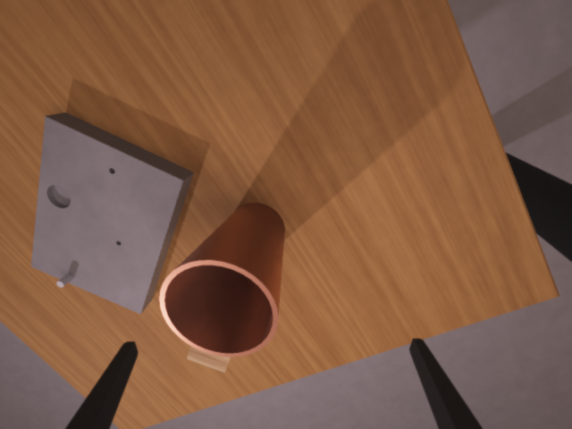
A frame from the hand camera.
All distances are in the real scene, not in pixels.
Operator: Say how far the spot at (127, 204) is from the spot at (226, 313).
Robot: 124 mm
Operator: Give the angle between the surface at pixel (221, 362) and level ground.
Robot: 0 deg
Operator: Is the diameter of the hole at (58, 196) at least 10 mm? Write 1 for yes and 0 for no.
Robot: 1
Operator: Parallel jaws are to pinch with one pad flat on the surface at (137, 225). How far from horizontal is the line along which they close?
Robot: 90 deg
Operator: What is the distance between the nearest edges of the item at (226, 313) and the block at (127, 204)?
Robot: 41 mm
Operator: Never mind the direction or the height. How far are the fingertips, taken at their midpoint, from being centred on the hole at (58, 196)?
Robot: 205 mm
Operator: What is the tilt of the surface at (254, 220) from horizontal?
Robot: 84 deg
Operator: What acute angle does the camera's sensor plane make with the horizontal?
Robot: 26 deg
